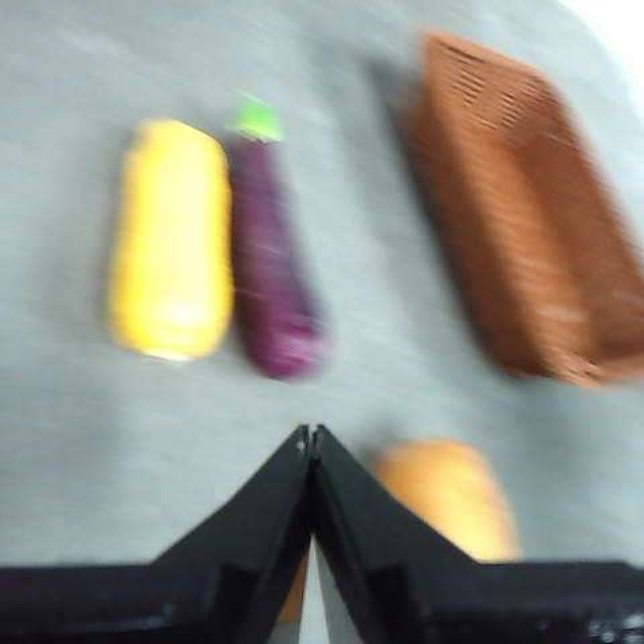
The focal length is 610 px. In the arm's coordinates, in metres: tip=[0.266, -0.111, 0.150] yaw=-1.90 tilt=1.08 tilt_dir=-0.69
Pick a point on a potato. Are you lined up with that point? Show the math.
Potato: pixel (448, 497)
Spot straight below the gripper: (110, 572)
Gap right in the picture ≈ 0.128 m
Gap up in the picture ≈ 0.036 m
Picture right, in the arm's axes = (cos(yaw), sin(yaw)) = (cos(-1.90), sin(-1.90)) = (-0.323, -0.946)
Picture up, in the arm's axes = (-sin(yaw), cos(yaw)) = (0.946, -0.323)
Move = gap right · picture right + gap up · picture up = 0.128 · (-0.323, -0.946) + 0.036 · (0.946, -0.323) = (-0.007, -0.133) m
New position = tip + move = (0.266, -0.111) + (-0.007, -0.133) = (0.259, -0.244) m
Distance to move = √((-0.007)² + (-0.133)²) = 0.133 m
Lined up (within 0.02 m)? 0.133 ≥ 0.02, so no
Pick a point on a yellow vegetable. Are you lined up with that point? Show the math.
Yellow vegetable: pixel (169, 240)
Spot straight below the gripper: (110, 572)
Gap right in the picture ≈ -0.012 m (measured in the arm's xy plane; from this camera angle, the point appears right of the landing spot)
Gap up in the picture ≈ 0.124 m
Picture right, in the arm's axes = (cos(yaw), sin(yaw)) = (cos(-1.90), sin(-1.90)) = (-0.323, -0.946)
Picture up, in the arm's axes = (-sin(yaw), cos(yaw)) = (0.946, -0.323)
Move = gap right · picture right + gap up · picture up = -0.012 · (-0.323, -0.946) + 0.124 · (0.946, -0.323) = (0.121, -0.029) m
New position = tip + move = (0.266, -0.111) + (0.121, -0.029) = (0.387, -0.140) m
Distance to move = √(0.121² + (-0.029)²) = 0.124 m
Lined up (within 0.02 m)? 0.124 ≥ 0.02, so no
